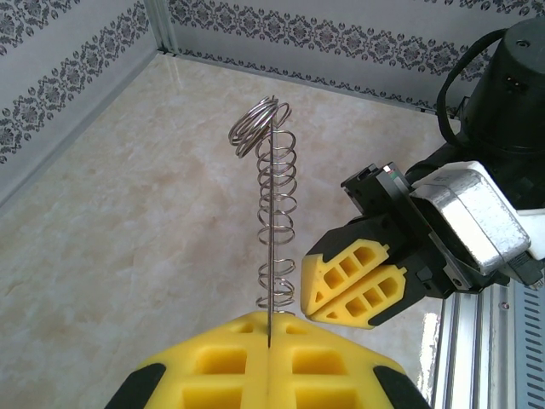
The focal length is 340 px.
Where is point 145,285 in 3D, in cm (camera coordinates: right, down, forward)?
(-17.8, 11.5, 48.9)

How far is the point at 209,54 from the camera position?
0.868m

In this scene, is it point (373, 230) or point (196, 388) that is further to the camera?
point (373, 230)

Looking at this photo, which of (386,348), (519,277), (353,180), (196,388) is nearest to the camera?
(196,388)

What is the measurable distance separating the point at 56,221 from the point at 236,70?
1.619 feet

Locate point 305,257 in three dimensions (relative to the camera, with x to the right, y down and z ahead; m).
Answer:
(0.026, 0.034, 0.224)

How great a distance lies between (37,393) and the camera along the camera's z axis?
41.3cm

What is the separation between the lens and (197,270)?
1.643 feet

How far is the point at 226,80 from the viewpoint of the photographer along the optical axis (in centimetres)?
75.5

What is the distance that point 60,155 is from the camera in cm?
64.0

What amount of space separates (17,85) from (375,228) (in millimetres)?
653

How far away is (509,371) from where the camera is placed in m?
0.413

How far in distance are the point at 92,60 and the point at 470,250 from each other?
30.92 inches

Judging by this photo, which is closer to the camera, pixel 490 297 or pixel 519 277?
pixel 519 277

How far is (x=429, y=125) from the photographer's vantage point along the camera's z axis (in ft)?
2.158

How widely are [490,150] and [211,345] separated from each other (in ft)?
0.704

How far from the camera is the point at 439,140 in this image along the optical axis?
2.090 ft
